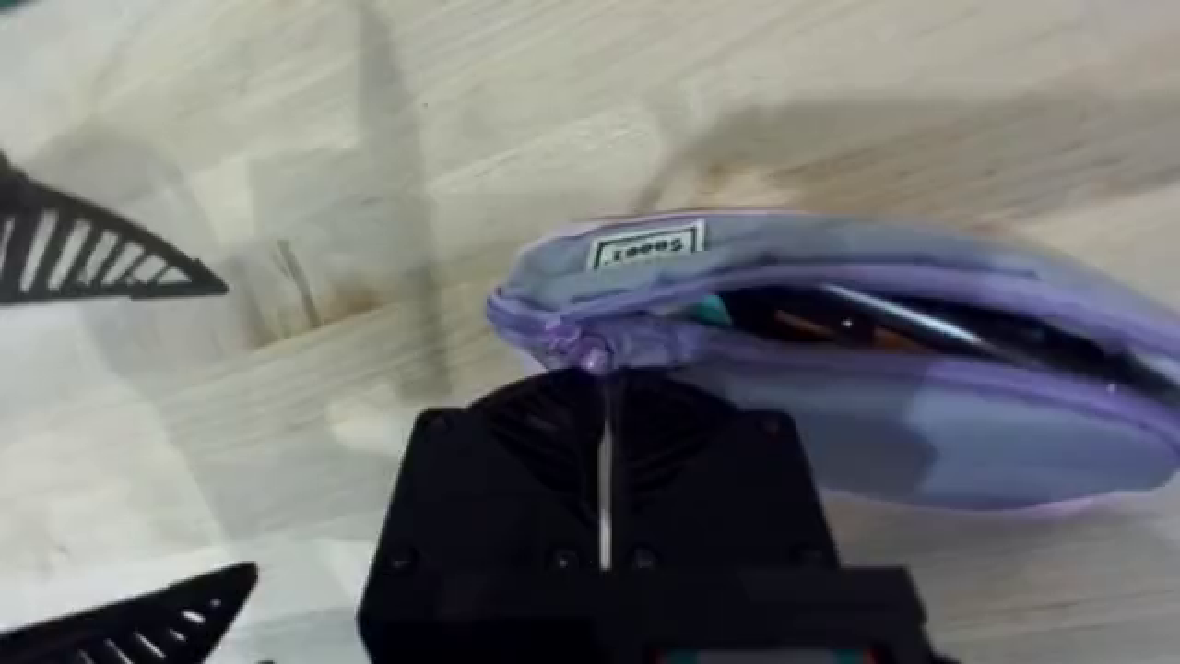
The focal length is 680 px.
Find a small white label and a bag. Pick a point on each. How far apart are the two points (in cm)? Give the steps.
Small white label: at (640, 246), depth ≈ 21.7 cm
Bag: at (649, 286), depth ≈ 19.9 cm
Offset in the image plane ≈ 1.4 cm
Depth offset = 21.7 - 19.9 = 1.8 cm
Straight-line distance = √(offset in the image plane² + depth offset²) = √(1.4² + 1.8²) = 2.3 cm
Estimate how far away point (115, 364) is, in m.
0.36
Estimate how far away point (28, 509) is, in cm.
39.3
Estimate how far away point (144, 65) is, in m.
0.33
